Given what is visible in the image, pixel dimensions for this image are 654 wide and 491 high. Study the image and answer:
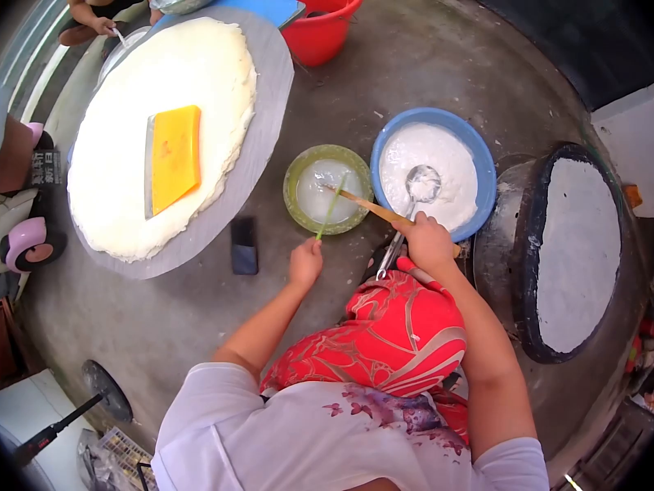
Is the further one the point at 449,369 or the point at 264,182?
the point at 264,182

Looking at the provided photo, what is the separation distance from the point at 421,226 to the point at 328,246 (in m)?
0.320

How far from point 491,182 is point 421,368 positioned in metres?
0.544

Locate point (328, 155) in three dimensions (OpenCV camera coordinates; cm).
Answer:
(0.4, -23.1, 62.3)

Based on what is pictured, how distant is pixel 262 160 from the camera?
33.8 centimetres

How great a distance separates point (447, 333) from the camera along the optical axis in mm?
242

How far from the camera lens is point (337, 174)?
0.653 metres

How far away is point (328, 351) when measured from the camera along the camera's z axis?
1.141 feet

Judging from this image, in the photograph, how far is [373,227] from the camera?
0.698 m

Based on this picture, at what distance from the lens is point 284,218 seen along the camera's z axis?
2.233 ft

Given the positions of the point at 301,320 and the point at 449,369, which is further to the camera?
the point at 301,320

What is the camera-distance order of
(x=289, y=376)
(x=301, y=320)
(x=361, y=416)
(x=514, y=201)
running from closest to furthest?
(x=361, y=416), (x=289, y=376), (x=514, y=201), (x=301, y=320)

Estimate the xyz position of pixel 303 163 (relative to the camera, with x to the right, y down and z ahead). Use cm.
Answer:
(-5.9, -20.8, 61.7)

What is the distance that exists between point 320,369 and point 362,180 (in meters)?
0.467

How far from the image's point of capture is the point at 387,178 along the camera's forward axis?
0.616 m

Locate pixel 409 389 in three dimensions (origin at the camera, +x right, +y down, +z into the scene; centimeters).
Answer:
(10.1, 17.9, 26.3)

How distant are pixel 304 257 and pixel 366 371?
10.64 inches

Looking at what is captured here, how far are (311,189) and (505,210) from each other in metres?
0.516

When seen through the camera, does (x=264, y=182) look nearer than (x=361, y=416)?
No

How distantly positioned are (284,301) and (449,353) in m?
0.288

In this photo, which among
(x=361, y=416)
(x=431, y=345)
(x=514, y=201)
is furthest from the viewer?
(x=514, y=201)

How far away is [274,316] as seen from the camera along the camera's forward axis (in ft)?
1.339

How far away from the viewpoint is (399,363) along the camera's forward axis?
0.254 m
